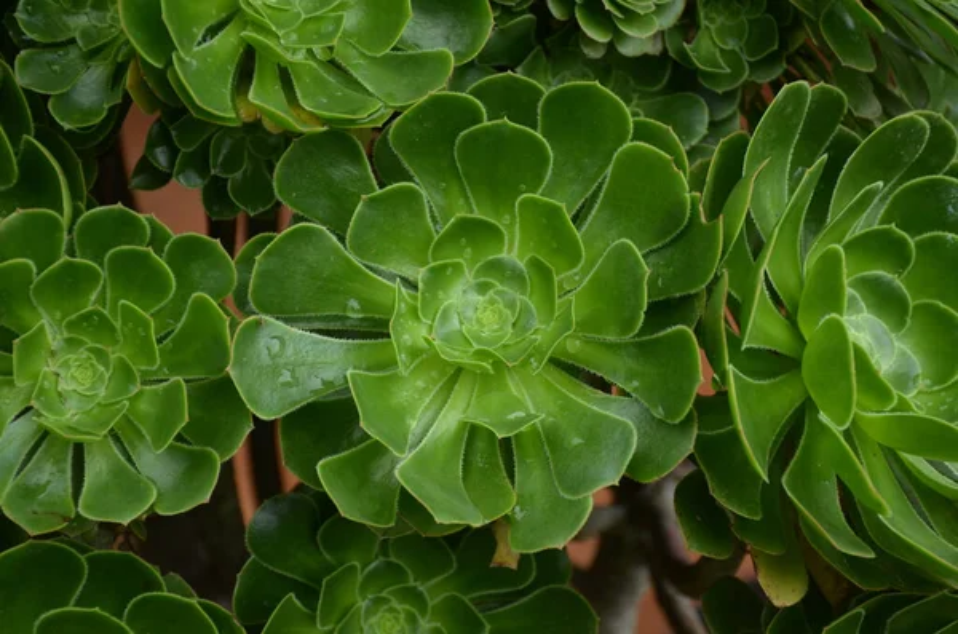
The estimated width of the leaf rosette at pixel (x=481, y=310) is 19.5 cm.
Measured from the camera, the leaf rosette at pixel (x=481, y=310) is 62.9 cm away.
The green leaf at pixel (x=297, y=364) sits 60.2 cm from the camera.
